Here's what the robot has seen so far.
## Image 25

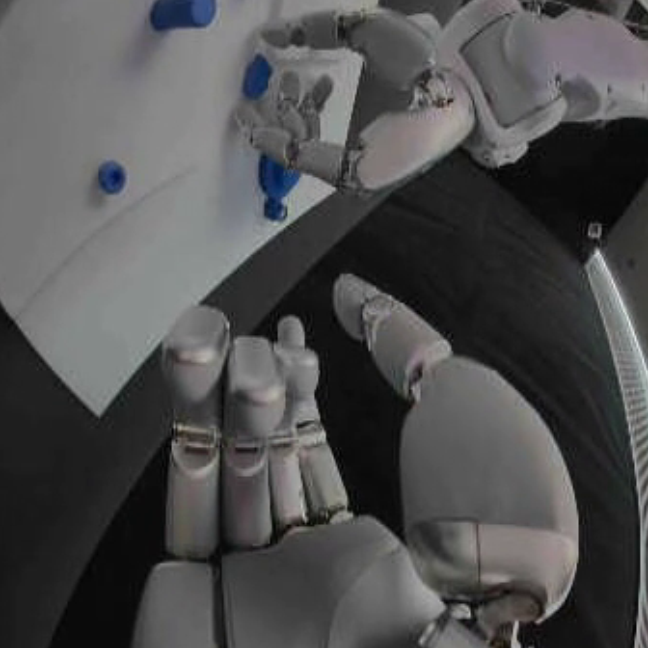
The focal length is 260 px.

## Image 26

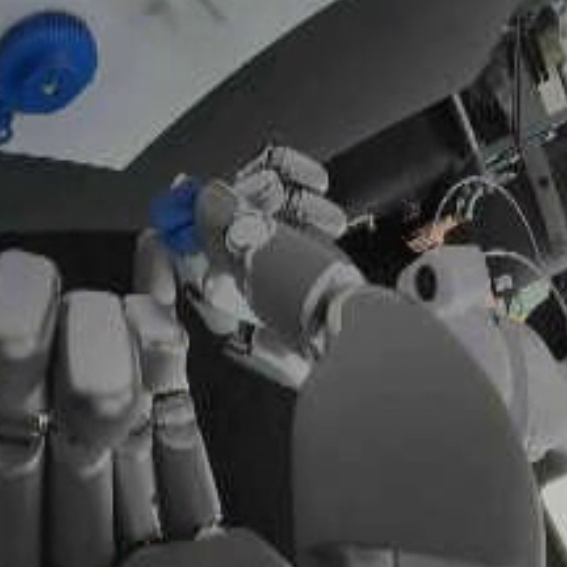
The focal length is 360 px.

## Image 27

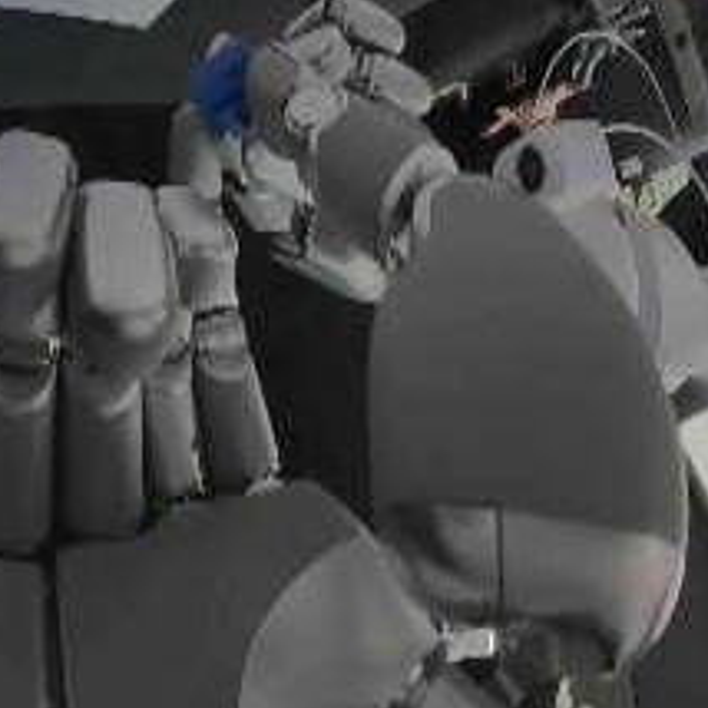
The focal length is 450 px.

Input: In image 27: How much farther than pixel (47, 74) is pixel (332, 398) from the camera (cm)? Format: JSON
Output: {"answer_cm": 114.1}
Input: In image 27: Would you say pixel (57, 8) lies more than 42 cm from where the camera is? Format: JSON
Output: {"answer": false}
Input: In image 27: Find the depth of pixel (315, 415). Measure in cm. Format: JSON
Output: {"answer_cm": 131.2}
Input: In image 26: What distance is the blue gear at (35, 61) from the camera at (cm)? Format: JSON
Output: {"answer_cm": 14.2}
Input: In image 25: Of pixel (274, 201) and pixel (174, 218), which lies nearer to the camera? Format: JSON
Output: {"answer": "pixel (174, 218)"}
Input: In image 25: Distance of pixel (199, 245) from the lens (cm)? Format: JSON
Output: {"answer_cm": 21.4}
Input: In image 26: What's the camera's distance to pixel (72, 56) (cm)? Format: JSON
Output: {"answer_cm": 15.7}
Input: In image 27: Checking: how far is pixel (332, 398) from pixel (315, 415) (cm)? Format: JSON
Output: {"answer_cm": 11.7}
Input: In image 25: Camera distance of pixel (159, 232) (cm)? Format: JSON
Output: {"answer_cm": 16.8}
